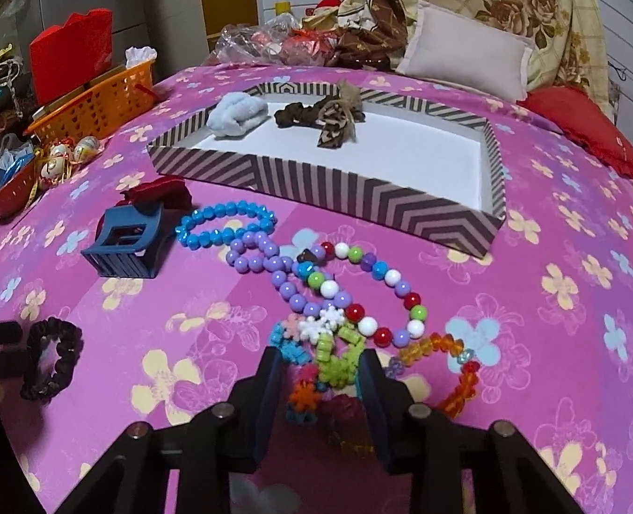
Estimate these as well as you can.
Is point x=178, y=284 nearer the camera than point x=313, y=65 is? (yes/no)
Yes.
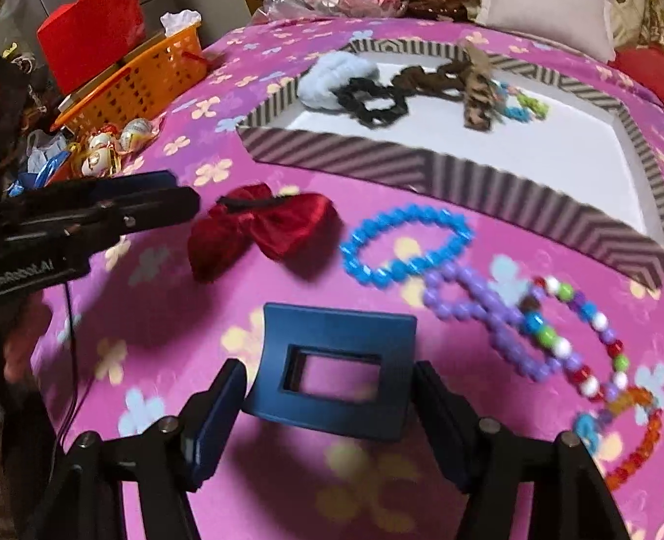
Is point x=570, y=394 nearer the camera than point x=147, y=169 is? (yes/no)
Yes.
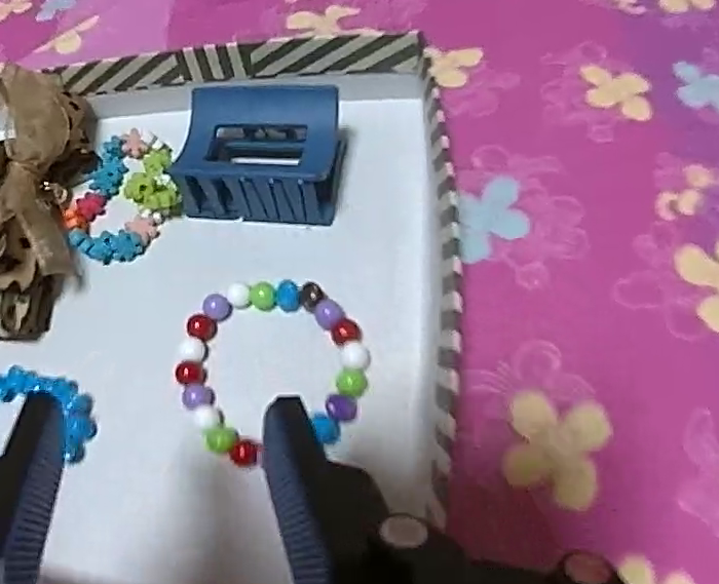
Is point x=238, y=84 nearer the camera than point x=535, y=239 is? (yes/no)
No.
